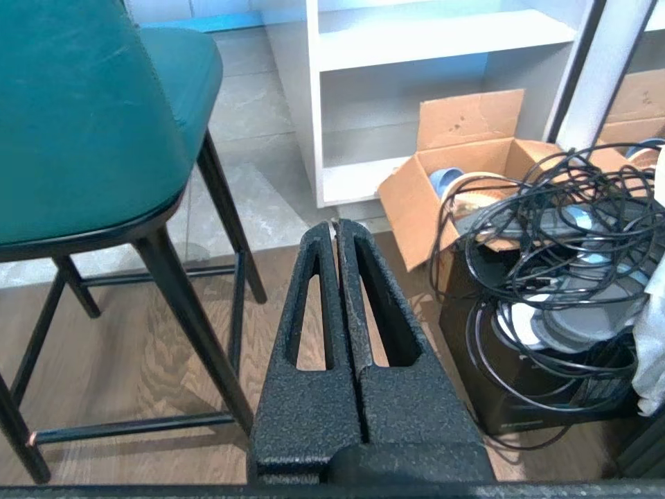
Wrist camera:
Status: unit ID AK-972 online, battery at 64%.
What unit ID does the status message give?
AK-972
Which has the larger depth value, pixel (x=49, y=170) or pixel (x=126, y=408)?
pixel (x=126, y=408)
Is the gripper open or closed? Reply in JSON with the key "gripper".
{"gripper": "closed"}
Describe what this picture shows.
A black gripper points out over a wood and tile floor, with a teal seat on black legs to the left, a white shelf unit behind, and an open cardboard box and a tangle of black cables to the right.
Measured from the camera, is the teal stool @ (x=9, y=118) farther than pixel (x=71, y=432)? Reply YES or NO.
NO
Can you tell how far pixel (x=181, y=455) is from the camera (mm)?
roughly 786 mm
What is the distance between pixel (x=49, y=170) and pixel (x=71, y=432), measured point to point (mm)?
roughly 532 mm
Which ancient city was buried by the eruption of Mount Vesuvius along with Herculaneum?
Pompeii
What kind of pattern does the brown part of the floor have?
Wood grain
